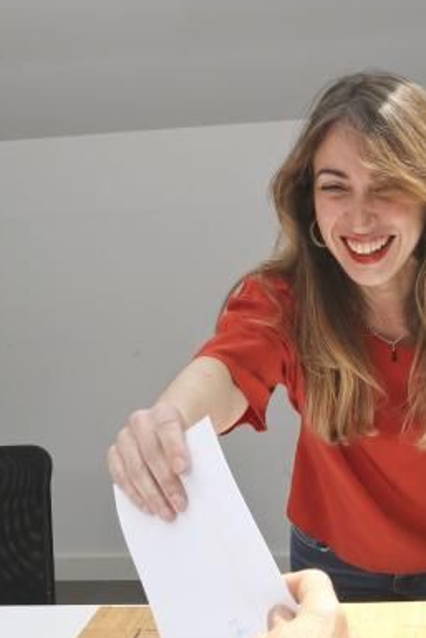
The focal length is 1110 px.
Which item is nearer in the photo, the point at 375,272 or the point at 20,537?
the point at 375,272

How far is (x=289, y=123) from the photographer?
4.20 meters

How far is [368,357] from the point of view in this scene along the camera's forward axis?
1.67 metres

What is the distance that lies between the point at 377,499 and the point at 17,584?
2.65 ft

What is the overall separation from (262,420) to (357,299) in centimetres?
26

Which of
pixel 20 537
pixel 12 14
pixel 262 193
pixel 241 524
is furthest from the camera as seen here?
pixel 262 193

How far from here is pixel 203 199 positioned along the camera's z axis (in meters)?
4.33

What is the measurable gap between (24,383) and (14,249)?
0.54 metres

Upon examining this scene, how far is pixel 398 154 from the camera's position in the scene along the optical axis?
154cm

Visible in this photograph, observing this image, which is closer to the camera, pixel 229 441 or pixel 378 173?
pixel 378 173

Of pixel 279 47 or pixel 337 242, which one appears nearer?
pixel 337 242

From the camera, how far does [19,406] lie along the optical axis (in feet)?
15.0

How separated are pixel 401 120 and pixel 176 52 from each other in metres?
2.35

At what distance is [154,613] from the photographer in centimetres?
95

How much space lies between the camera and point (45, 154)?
442 cm

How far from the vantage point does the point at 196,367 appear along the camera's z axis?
1.52 metres

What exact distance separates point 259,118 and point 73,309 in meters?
1.05

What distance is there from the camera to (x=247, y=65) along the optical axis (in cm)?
386

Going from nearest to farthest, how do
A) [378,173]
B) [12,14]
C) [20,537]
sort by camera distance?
[378,173] → [20,537] → [12,14]

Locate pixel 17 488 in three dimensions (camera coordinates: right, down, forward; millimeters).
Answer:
(-383, 332, 2178)

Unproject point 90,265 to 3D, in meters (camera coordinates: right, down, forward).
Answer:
(-0.48, -0.21, 4.44)

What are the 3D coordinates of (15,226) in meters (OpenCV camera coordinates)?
(-0.78, -0.36, 4.49)

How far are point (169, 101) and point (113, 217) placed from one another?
21.3 inches
